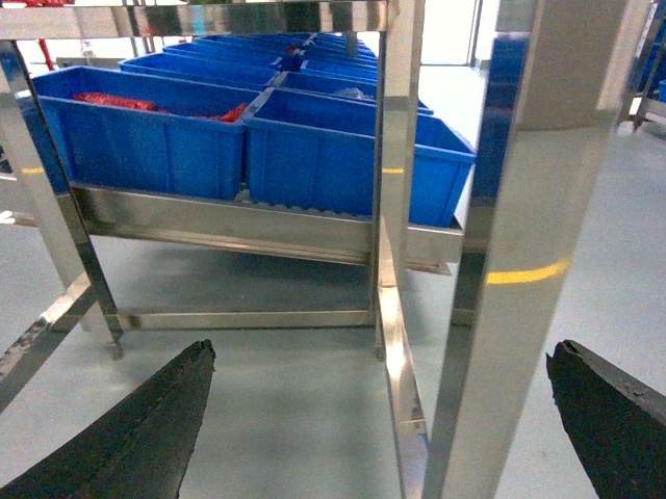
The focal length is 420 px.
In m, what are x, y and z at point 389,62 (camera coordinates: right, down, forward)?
(0.071, -0.282, 0.599)

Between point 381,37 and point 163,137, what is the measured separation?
45.1 centimetres

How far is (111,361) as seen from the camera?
88.7cm

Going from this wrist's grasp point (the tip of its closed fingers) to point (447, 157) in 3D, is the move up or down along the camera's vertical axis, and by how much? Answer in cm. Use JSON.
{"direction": "up", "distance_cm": 22.2}

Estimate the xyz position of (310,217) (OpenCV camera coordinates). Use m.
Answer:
(-0.060, -0.080, 0.841)

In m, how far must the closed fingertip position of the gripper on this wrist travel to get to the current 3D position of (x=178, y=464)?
0.05

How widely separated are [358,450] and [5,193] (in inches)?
32.79

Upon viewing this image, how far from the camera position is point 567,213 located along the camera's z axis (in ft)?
0.56

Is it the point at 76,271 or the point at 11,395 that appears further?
the point at 76,271

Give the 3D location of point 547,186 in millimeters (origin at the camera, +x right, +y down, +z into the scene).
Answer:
(83, -28, 165)

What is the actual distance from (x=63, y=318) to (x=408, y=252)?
656 millimetres

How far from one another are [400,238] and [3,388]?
25.26 inches

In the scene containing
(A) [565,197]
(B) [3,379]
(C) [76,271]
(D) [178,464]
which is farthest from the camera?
(C) [76,271]

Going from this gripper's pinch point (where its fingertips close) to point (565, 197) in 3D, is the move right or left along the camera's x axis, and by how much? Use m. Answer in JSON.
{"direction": "right", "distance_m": 0.082}

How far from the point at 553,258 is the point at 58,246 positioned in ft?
2.71

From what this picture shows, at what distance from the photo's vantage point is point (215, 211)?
2.731 feet

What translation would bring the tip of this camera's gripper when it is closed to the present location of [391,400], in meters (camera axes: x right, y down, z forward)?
(0.061, 0.175, 0.469)

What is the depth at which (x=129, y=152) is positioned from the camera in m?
0.82

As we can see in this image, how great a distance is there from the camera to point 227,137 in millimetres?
800

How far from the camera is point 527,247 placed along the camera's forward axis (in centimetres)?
18.0

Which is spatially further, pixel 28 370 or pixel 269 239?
pixel 269 239

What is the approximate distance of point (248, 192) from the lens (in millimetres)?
897

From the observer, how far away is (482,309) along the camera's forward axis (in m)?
0.20

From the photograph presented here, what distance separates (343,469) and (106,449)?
2.297 ft

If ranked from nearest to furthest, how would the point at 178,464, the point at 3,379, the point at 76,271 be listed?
the point at 178,464
the point at 3,379
the point at 76,271

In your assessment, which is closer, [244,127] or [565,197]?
[565,197]

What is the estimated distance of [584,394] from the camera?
0.277ft
